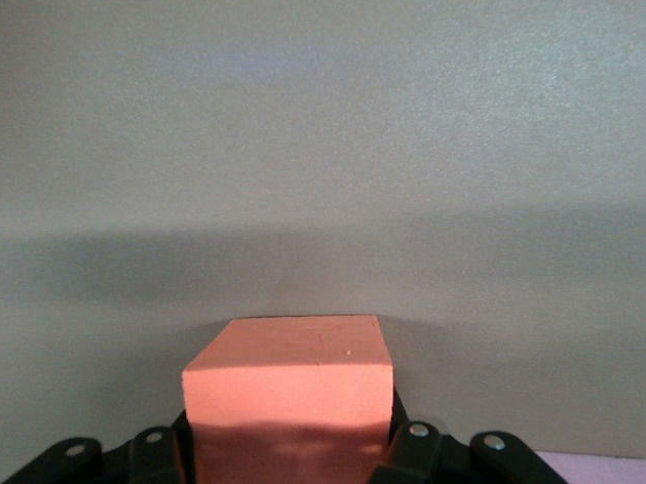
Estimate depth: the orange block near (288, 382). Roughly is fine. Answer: 11 centimetres
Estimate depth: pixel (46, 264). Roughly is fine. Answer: 18 centimetres
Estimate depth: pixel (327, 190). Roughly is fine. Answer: 17 centimetres
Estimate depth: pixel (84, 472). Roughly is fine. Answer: 10 centimetres
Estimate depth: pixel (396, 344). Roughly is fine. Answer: 17 centimetres
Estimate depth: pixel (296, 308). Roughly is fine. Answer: 17 centimetres
